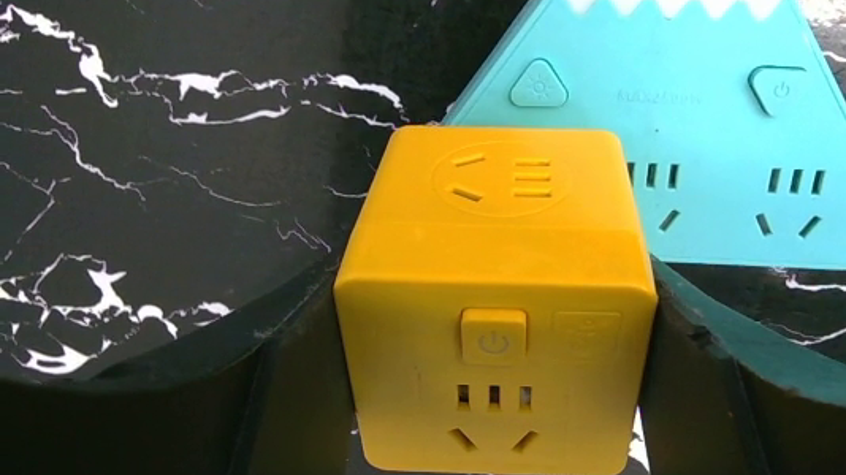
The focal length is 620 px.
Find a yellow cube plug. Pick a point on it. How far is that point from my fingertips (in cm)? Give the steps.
Where the fingertips would meet: at (501, 268), depth ≈ 14.9 cm
Yellow cube plug: at (495, 277), depth ≈ 11.0 cm
Ahead = object depth - fingertip depth = 11.0 - 14.9 = -3.9 cm
Right of the fingertips ≈ -0.1 cm
Down from the fingertips ≈ -0.3 cm
Straight-line distance = sqrt(ahead^2 + right^2 + down^2) = sqrt((-3.9)^2 + (-0.1)^2 + (-0.3)^2) = 3.9 cm
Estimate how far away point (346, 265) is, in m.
0.11
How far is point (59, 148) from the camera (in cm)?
22.5
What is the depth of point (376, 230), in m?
0.12
